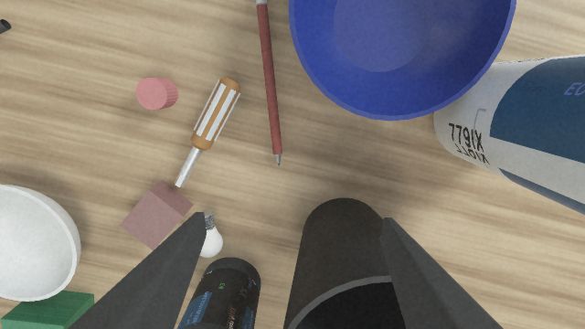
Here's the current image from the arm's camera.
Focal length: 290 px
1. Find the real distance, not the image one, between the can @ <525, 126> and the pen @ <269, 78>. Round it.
approx. 14 cm
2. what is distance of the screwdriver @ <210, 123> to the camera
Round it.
approx. 20 cm
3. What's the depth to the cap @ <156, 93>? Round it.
approx. 19 cm
